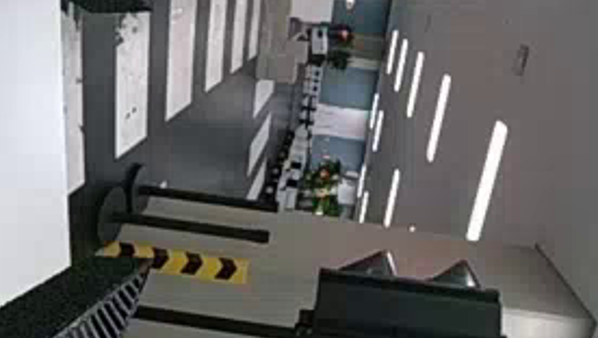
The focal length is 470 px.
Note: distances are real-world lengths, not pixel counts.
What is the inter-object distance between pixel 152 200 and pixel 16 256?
273.2 centimetres

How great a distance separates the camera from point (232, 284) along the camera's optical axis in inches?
105.09

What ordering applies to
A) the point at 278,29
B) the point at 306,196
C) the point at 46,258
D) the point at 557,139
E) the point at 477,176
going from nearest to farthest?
the point at 46,258 → the point at 557,139 → the point at 477,176 → the point at 278,29 → the point at 306,196

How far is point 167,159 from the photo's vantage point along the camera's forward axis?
351.2cm

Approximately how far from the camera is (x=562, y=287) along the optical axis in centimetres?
277.2

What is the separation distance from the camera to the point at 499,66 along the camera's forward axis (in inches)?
172.73

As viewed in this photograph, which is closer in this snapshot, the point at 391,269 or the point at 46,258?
the point at 46,258

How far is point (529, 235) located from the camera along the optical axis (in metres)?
3.351

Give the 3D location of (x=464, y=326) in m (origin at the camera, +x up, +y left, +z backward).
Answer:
(-0.599, -0.636, -1.809)

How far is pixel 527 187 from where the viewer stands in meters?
3.488

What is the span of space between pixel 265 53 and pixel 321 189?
16.221 feet

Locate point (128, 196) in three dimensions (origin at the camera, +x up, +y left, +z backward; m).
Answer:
(-0.157, 1.013, -2.879)

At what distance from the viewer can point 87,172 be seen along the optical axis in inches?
92.39

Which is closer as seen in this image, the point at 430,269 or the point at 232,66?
the point at 430,269

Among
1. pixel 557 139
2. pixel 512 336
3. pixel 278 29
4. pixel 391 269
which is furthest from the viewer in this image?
pixel 278 29

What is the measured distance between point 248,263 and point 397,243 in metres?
1.012

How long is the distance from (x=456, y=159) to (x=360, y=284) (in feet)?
13.169

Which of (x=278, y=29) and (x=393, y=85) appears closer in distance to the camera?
(x=278, y=29)

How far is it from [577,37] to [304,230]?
2.223 m

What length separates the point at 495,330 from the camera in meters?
1.799

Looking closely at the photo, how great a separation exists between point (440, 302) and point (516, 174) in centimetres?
230.4

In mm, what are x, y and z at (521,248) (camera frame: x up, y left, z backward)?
(-540, -1522, -3182)

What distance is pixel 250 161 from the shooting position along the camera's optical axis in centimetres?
749.6
